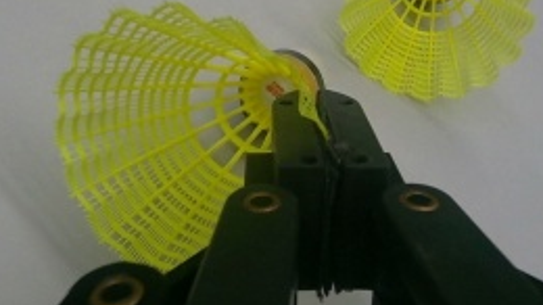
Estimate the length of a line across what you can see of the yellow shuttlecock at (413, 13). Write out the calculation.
Actual span ~ 6.2 cm
Endpoints: (341, 18), (524, 6)
Apparent span = sqrt((524 - 341)**2 + (18 - 6)**2) = 183 px
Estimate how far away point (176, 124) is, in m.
0.121
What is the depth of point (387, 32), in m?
0.191
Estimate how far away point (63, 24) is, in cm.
15.1
